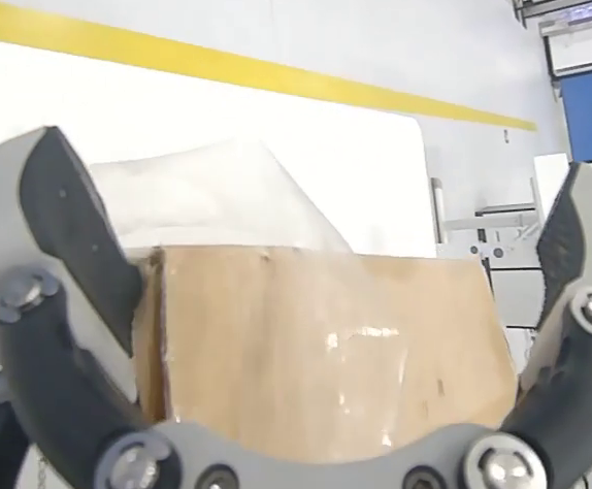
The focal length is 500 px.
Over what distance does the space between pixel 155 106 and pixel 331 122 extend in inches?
9.41

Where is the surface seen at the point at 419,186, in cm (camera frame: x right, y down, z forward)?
(18.2, -8.5, 71.9)

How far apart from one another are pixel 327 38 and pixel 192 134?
1660mm

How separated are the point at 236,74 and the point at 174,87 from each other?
1.124 meters

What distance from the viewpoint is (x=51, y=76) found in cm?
27.2

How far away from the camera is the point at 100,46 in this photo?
3.392ft

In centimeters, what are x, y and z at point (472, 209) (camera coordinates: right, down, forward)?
(114.8, -22.0, 316.9)

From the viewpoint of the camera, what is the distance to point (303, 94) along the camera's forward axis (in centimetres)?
168.7

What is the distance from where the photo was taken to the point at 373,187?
1.970 ft

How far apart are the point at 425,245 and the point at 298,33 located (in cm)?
122.6

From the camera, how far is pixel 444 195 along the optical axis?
2759mm

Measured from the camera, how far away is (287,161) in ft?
1.496

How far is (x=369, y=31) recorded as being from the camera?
2.157 m

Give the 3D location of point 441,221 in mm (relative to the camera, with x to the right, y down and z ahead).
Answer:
(759, -119, 2557)

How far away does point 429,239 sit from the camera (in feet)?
2.414

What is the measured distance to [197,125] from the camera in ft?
1.200
